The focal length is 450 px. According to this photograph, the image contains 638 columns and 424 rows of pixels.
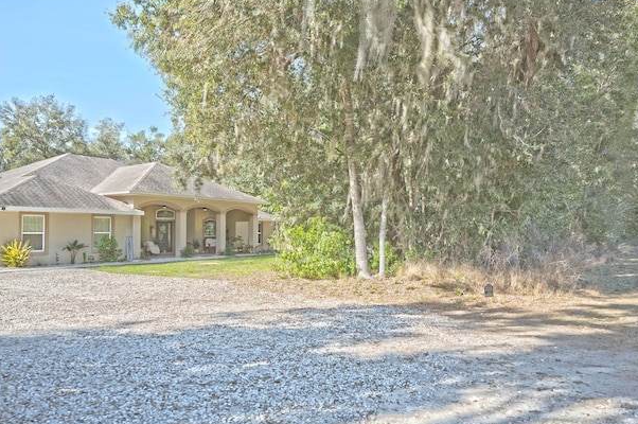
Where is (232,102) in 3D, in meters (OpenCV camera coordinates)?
(-1.76, -2.23, 9.28)

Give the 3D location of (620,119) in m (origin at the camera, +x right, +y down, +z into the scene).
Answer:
(9.01, -2.77, 13.60)

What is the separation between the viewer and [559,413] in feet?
11.2

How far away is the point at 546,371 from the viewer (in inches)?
177

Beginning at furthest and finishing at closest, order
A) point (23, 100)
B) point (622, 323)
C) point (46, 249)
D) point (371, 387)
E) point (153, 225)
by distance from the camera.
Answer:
point (23, 100) > point (153, 225) > point (46, 249) > point (622, 323) > point (371, 387)

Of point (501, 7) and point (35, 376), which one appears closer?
point (35, 376)

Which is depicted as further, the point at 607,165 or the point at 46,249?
the point at 46,249

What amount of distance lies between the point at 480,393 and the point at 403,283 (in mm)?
6549

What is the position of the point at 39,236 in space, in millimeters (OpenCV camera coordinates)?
(-10009, 894, 16312)

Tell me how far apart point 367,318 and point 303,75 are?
17.0 feet

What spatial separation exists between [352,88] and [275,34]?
7.13ft

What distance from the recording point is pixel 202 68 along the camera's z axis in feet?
27.9

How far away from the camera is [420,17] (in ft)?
25.6

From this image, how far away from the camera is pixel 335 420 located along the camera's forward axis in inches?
130

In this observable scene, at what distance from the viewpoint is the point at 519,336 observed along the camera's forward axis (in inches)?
237

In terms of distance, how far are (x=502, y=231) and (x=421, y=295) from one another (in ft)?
8.16

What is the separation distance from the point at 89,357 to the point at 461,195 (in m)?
7.83

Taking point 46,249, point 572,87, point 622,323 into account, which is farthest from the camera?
point 46,249

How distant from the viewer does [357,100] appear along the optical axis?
9.69m

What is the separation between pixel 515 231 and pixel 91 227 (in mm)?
15196

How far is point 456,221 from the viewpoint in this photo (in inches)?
407

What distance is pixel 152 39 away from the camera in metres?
10.7

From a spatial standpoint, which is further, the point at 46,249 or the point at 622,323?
the point at 46,249
